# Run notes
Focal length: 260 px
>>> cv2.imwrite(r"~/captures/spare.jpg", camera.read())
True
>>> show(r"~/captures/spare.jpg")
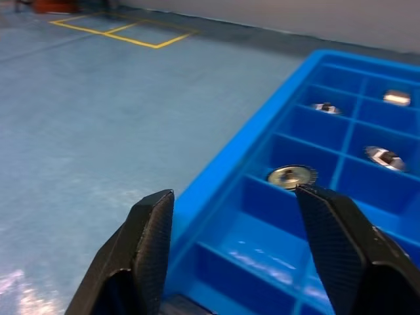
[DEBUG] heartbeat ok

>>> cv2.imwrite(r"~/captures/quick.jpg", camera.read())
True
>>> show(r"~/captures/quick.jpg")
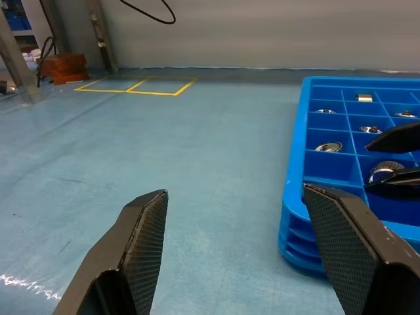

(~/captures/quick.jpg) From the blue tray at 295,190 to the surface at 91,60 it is 889 millimetres.
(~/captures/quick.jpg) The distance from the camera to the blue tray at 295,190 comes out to 195 millimetres.
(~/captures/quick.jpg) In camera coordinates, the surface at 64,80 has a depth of 747 millimetres.
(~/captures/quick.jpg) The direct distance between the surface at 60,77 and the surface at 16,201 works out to 561 millimetres.
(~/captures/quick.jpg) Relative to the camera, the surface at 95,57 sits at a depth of 853 millimetres.
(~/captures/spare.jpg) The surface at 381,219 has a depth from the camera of 170 millimetres.
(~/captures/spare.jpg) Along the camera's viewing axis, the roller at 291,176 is 166 millimetres out.
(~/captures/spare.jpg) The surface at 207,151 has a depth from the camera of 235 millimetres.
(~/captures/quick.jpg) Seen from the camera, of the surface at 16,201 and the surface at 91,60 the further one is the surface at 91,60.
